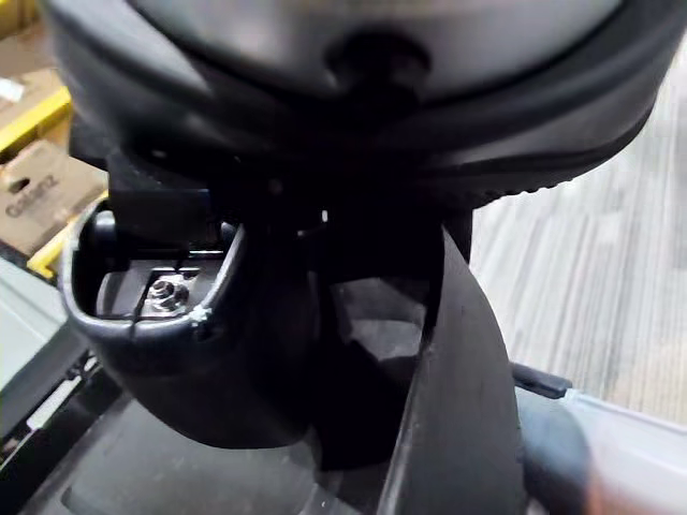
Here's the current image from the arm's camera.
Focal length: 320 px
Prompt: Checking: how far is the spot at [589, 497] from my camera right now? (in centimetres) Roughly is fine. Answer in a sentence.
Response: In camera coordinates, the spot at [589, 497] has a depth of 8 cm.

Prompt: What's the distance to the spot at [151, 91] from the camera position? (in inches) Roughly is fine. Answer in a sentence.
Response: The spot at [151, 91] lies at roughly 2 in from the camera.

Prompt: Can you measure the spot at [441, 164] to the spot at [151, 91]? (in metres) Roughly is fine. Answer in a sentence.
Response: The 3D distance between the spot at [441, 164] and the spot at [151, 91] comes to 0.05 m.

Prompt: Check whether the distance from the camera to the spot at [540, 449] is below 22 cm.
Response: Yes.

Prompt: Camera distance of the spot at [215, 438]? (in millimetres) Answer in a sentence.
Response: The camera sees the spot at [215, 438] at a depth of 68 mm.

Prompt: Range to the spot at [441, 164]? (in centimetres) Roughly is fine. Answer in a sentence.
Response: The spot at [441, 164] is at a depth of 6 cm.

